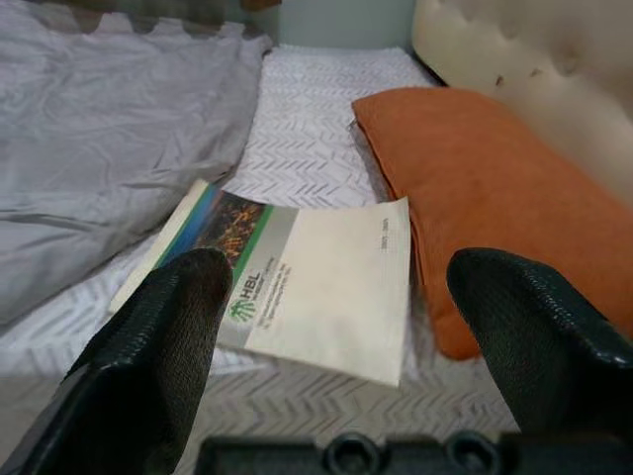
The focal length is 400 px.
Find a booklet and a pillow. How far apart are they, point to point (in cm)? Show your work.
Booklet: pixel (319, 297), depth ≈ 41.2 cm
Pillow: pixel (485, 185), depth ≈ 38.8 cm
Gap in the image plane ≈ 19.5 cm
Depth gap = 41.2 - 38.8 = 2.4 cm
Straight-line distance = √(gap in the image plane² + depth gap²) = √(19.5² + 2.4²) = 19.6 cm
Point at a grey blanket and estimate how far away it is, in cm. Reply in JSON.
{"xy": [117, 116], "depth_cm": 65.3}
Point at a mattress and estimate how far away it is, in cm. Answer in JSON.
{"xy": [302, 160], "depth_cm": 62.3}
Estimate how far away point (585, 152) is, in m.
0.472
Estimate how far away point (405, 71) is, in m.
0.953
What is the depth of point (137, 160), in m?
0.550
